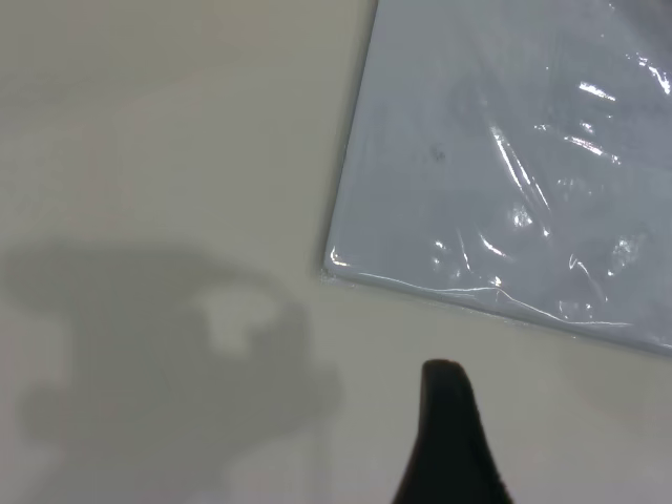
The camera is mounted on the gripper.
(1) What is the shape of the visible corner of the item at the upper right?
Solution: The visible corner is roughly a right angle formed by two straight edges.
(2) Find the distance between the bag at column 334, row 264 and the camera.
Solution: about 35.4cm
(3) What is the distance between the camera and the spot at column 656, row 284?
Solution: about 40.2cm
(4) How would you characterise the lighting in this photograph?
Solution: The lighting is somewhat dim overall, with bright reflections on the glossy covering and a soft shadow on the surface.
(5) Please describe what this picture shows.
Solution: The picture shows a flat grey item with a shiny, plastic-like covering on a plain pale surface, with a dark tapered object at the bottom edge and a shadow at the lower left.
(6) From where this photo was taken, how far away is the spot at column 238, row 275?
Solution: about 33.9cm
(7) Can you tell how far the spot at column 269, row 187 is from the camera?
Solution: about 34.8cm
